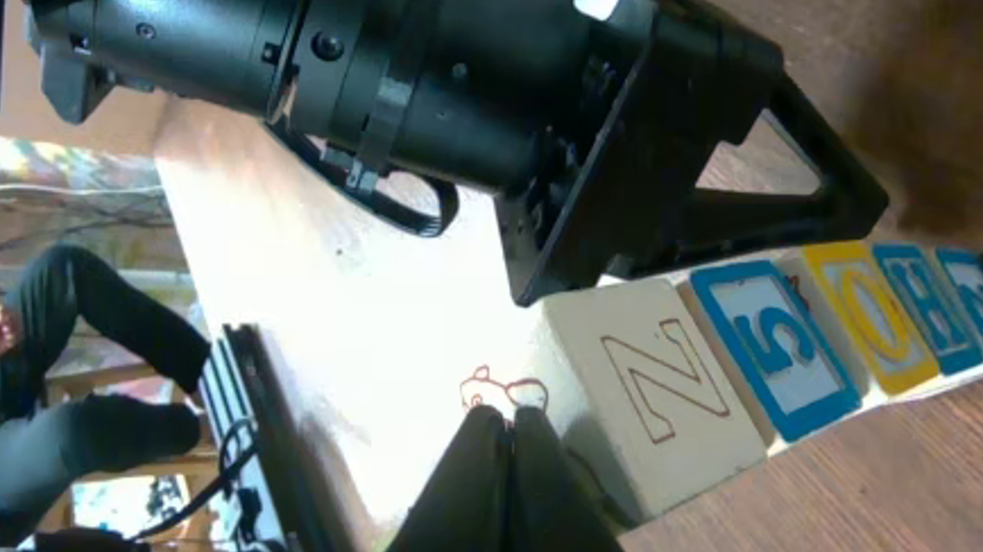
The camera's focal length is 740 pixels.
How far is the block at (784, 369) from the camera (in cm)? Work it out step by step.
Physical size ~ 3.0 cm
Endpoints: (727, 264), (817, 429)
Size in the image = sqrt((817 - 727)**2 + (429 - 264)**2) = 188 px
Depth = focal length * physical size / size in the image = 740 * 3.0 / 188 = 11.8 cm
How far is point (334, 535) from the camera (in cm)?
41.4
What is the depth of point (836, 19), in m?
0.230
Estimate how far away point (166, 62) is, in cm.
14.5
